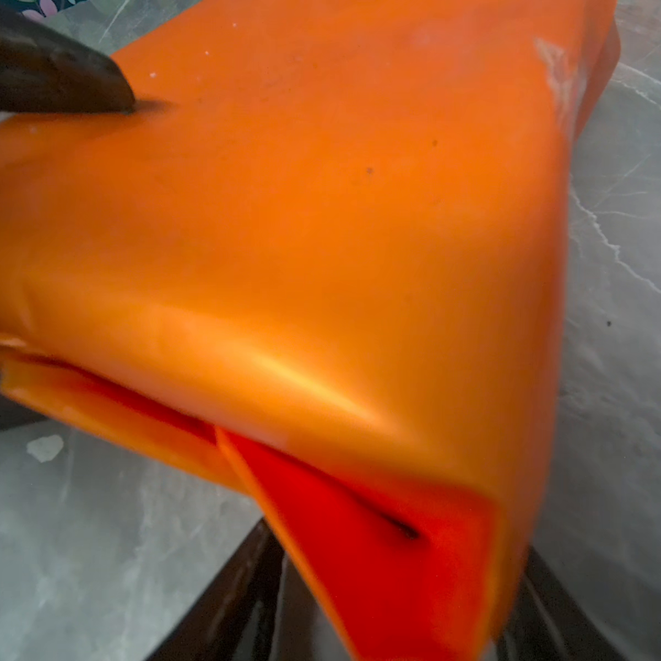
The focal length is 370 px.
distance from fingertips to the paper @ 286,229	7 cm
